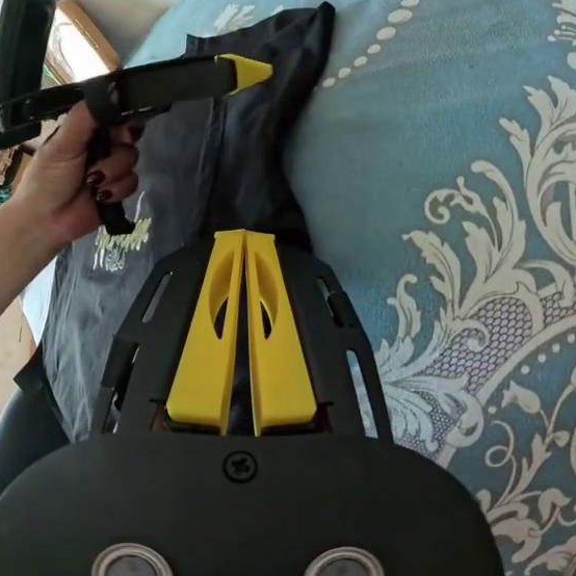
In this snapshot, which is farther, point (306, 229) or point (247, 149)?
point (247, 149)

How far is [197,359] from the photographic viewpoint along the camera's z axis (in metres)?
0.072

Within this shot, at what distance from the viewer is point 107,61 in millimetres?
626

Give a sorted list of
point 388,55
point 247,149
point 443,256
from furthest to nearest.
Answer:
point 247,149
point 388,55
point 443,256

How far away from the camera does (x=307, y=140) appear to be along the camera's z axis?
199 mm

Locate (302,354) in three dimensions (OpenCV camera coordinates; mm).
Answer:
(4, 17, 77)

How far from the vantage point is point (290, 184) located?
203mm

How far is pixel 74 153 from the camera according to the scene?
0.445 feet

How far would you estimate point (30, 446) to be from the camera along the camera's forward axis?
0.384m

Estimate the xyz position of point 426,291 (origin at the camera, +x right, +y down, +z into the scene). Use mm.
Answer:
(69, 3, 139)

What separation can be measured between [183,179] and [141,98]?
0.517ft

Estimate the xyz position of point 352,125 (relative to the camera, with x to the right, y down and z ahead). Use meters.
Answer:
(0.048, -0.108, 0.177)

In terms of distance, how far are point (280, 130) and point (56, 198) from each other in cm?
17.5

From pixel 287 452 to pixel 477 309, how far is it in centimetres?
11.5

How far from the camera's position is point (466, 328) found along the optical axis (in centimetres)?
12.5

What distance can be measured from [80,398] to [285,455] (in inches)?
16.71

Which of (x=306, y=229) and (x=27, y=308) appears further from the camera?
(x=27, y=308)

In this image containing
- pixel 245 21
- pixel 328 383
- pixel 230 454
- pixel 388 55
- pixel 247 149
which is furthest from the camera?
pixel 245 21

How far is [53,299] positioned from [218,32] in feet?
2.091

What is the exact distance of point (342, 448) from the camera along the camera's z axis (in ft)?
0.179

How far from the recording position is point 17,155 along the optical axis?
1.540 metres

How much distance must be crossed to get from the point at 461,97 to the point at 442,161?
4.6cm

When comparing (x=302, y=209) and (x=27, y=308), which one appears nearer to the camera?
(x=302, y=209)
